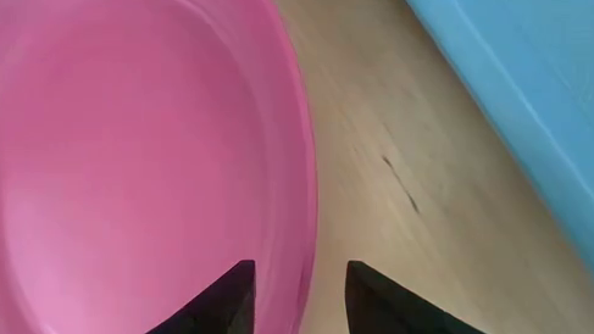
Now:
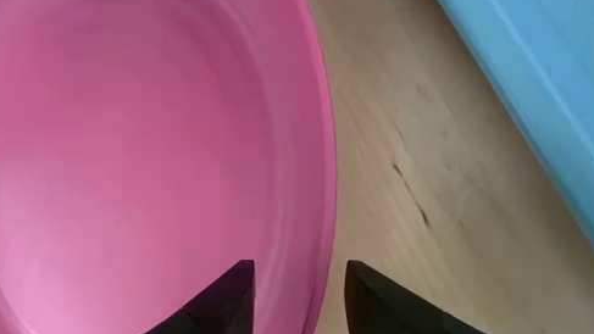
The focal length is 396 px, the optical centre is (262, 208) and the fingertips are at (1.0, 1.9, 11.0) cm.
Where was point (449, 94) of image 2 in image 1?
[430, 92]
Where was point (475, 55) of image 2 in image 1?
[447, 57]
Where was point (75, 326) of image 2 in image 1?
[87, 324]
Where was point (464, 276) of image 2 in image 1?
[452, 257]
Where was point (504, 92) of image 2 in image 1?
[475, 91]
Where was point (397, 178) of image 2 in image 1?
[387, 170]
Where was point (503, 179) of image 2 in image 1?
[479, 165]
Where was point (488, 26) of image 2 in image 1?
[456, 30]
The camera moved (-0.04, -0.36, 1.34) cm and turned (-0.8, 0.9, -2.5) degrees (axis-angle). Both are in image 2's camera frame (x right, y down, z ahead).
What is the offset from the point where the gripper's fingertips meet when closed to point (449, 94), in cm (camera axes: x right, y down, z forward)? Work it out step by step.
In image 1: (430, 92)
Lens distortion: small
Without the rotation = (430, 92) rotated by (0.8, -0.9, 2.5) degrees = (428, 94)
Parallax in x = 428 − 449 = -21 px
Pixels from centre = 428 − 262 = 166 px
Depth = (focal length × move right − pixels from centre × move ahead) / parallax = (396 × (-0.04) − 166 × 1.34) / (-21) = (-15.84 − 222.44) / (-21) = -238.28 / (-21) = 11.3 cm
Right of the camera = (x − centre x) × depth / focal length = (449 − 262) × 11.3 / 396 = 5.3 cm
Down from the camera = (y − centre y) × depth / focal length = (94 − 208) × 11.3 / 396 = -3.3 cm
From the fingertips = (right, down, depth) − fingertips = (5.3, -3.3, 11.3) − (1.0, 1.9, 11.0) = (4.3, -5.2, 0.3) cm
Would closing now pinch that exact spot? no
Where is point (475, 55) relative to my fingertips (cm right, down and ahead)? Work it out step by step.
In image 1: (447, 57)
Lens distortion: small
Without the rotation = (447, 57) rotated by (0.8, -0.9, 2.5) degrees = (447, 60)
Parallax in x = 447 − 475 = -28 px
Pixels from centre = 447 − 262 = 185 px
Depth = (focal length × move right − pixels from centre × move ahead) / parallax = (396 × (-0.04) − 185 × 1.34) / (-28) = (-15.84 − 247.9) / (-28) = -263.74 / (-28) = 9.4 cm
Right of the camera = (x − centre x) × depth / focal length = (475 − 262) × 9.4 / 396 = 5.1 cm
Down from the camera = (y − centre y) × depth / focal length = (55 − 208) × 9.4 / 396 = -3.6 cm
From the fingertips = (right, down, depth) − fingertips = (5.1, -3.6, 9.4) − (1.0, 1.9, 11.0) = (4.1, -5.5, -1.6) cm
Would closing now pinch that exact spot? no
